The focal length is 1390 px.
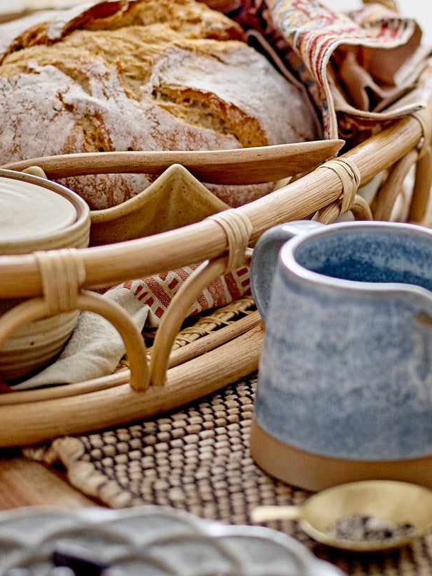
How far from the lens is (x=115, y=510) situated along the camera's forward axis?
2.38 ft

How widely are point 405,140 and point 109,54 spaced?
247 millimetres

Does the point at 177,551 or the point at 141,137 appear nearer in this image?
the point at 177,551

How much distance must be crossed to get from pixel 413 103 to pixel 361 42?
0.21 feet

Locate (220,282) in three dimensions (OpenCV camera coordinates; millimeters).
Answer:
(4, -4, 1001)

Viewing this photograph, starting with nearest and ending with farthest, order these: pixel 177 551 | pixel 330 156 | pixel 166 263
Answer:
pixel 177 551 < pixel 166 263 < pixel 330 156

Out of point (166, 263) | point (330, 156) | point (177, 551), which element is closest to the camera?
point (177, 551)

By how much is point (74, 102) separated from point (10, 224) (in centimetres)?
22

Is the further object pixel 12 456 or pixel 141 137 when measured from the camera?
pixel 141 137

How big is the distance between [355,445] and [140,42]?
1.57ft

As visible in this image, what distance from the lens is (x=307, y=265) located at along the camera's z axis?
32.3 inches

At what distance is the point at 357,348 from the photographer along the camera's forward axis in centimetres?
74

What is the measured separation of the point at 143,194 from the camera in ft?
3.05

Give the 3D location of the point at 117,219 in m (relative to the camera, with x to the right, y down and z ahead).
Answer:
(-0.07, -0.05, 0.94)

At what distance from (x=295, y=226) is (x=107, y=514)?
0.72 feet

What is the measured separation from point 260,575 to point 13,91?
524 millimetres

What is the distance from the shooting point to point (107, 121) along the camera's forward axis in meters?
1.04

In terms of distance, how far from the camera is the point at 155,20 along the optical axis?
1.17m

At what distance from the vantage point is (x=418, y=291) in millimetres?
727

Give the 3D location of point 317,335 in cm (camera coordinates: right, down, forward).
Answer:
(5, 3, 75)

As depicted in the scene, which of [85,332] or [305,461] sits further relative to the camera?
[85,332]

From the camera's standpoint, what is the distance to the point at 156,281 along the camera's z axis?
952 mm

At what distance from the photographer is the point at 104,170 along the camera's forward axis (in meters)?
0.98
